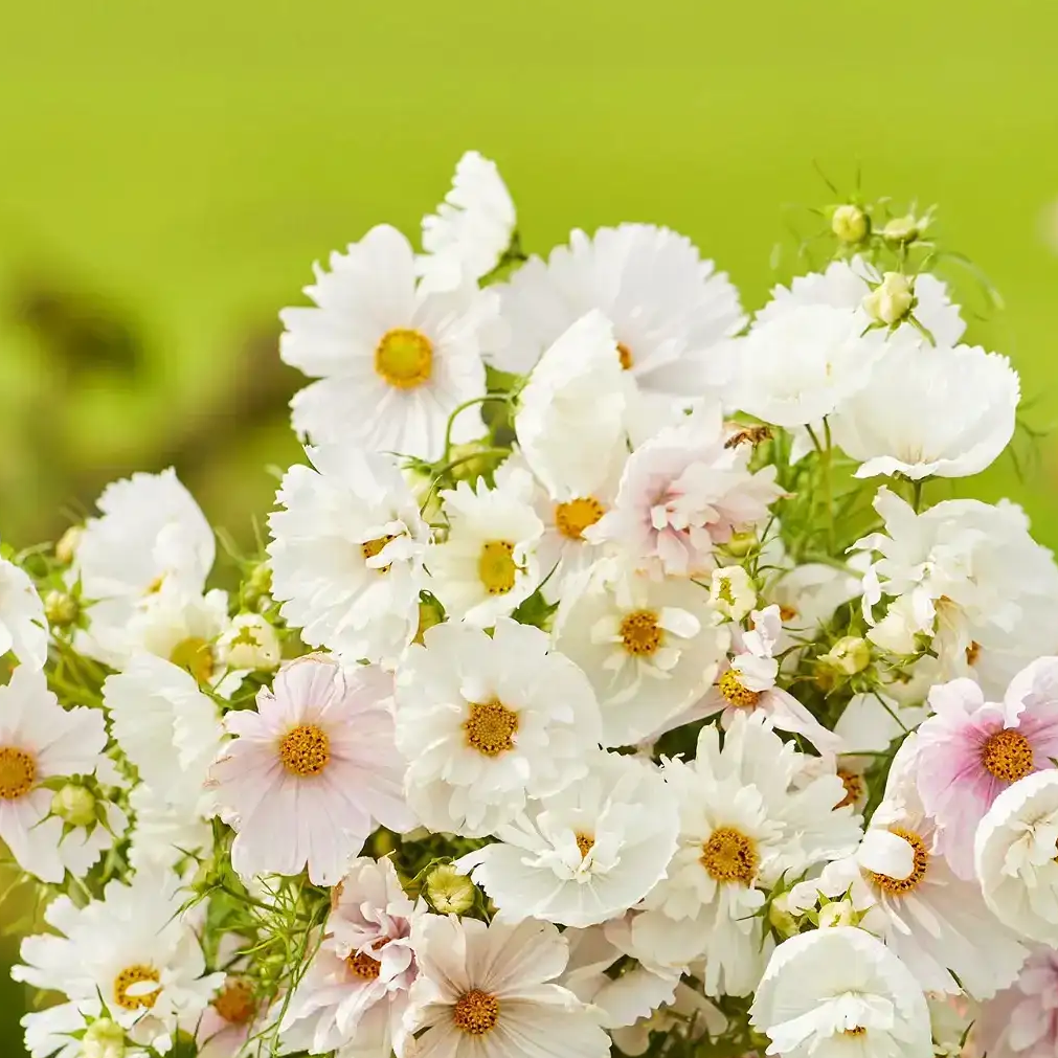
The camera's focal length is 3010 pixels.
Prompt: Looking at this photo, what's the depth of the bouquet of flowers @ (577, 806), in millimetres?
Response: 871 mm

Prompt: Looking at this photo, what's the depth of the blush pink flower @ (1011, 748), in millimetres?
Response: 860 mm

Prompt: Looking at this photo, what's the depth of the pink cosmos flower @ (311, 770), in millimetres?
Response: 882 mm

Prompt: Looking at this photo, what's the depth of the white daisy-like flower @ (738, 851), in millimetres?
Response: 873 mm

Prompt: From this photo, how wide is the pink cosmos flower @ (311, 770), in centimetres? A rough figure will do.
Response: 6 cm

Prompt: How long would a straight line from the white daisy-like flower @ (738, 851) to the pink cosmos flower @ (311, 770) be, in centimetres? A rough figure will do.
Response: 13 cm

